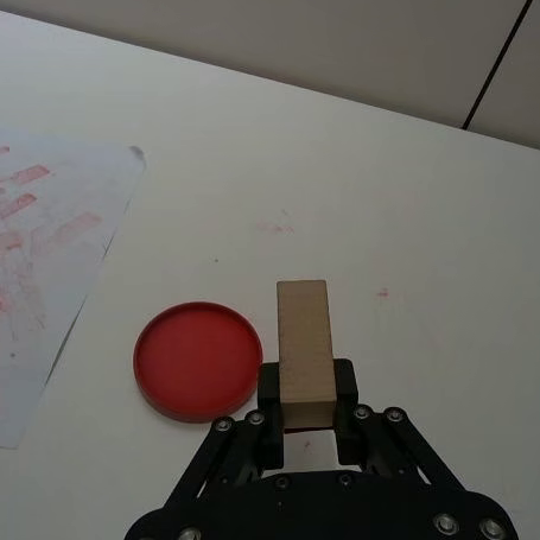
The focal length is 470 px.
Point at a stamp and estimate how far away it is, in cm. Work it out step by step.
Position in the image: (305, 350)
Opposite edges: (299, 280), (310, 428)
Size in the image = sqrt((310 - 299)**2 + (428 - 280)**2) = 148 px
Physical size ~ 5.3 cm
Depth = focal length * physical size / size in the image = 470 * 5.3 / 148 = 16.8 cm
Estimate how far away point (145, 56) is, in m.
0.413
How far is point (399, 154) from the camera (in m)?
0.385
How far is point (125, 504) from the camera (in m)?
0.204
